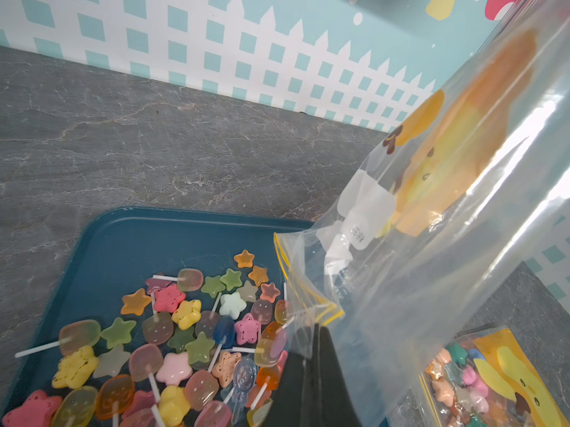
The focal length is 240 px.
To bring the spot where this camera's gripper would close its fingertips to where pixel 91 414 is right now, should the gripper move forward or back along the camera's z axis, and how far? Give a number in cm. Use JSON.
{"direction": "forward", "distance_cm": 7.6}

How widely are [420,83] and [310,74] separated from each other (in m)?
0.328

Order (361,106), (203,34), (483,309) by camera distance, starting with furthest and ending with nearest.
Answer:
1. (361,106)
2. (203,34)
3. (483,309)

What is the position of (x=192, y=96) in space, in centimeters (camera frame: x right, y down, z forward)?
(-16.4, -19.8, 44.7)

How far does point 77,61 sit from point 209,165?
304 millimetres

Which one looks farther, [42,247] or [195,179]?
[195,179]

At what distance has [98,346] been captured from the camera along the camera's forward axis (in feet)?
0.647

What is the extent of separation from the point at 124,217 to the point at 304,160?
0.949 ft

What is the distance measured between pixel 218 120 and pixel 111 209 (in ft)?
0.739

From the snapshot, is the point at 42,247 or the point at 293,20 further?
the point at 293,20

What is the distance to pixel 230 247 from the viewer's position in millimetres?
284

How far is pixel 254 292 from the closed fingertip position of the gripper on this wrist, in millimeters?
165

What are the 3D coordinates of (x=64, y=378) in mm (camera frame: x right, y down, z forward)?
(-143, 101, 176)

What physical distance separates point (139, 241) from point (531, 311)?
626 mm

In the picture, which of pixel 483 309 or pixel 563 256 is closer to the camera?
pixel 483 309

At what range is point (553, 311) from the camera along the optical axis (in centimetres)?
41.6

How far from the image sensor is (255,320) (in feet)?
0.773

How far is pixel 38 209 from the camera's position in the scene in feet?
0.828

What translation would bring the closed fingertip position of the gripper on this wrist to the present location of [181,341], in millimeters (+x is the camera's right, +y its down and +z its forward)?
(-93, 50, 113)

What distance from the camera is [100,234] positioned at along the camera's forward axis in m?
0.250

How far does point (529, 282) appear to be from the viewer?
0.449 m

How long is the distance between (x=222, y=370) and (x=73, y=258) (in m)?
0.154

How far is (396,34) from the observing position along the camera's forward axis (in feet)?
1.679

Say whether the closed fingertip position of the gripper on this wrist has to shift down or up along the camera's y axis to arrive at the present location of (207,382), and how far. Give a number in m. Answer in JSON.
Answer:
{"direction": "down", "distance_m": 0.072}

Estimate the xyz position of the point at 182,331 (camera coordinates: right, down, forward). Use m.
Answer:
(-0.084, 0.092, 0.213)

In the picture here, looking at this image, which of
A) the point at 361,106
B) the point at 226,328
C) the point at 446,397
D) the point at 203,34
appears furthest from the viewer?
the point at 361,106

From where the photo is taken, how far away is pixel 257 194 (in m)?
0.355
